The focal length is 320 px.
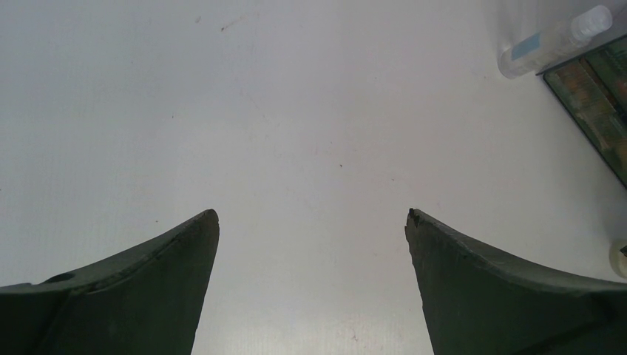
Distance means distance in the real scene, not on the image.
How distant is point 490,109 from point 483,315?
414mm

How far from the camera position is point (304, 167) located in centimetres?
35.1

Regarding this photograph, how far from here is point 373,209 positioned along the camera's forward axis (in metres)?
0.37

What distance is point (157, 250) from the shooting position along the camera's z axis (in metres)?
0.10

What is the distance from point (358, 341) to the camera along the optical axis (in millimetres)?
349

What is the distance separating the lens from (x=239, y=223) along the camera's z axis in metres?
0.33

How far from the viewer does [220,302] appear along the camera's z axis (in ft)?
1.04

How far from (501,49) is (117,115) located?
0.49 metres

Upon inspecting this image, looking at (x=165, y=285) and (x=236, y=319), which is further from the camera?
(x=236, y=319)

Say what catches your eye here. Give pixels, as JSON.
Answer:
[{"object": "clear bottle", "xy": [554, 43]}]

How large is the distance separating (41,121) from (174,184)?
0.428 ft

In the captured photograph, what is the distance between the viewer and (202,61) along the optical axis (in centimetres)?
33.4

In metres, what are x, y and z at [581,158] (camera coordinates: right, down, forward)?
(0.387, -0.029, 0.457)

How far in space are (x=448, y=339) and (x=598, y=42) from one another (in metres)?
0.46

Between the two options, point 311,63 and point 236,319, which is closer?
point 236,319

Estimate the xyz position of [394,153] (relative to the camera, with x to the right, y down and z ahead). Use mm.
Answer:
(95, -30, 381)

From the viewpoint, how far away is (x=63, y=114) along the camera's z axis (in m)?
0.30

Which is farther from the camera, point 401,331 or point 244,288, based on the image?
point 401,331
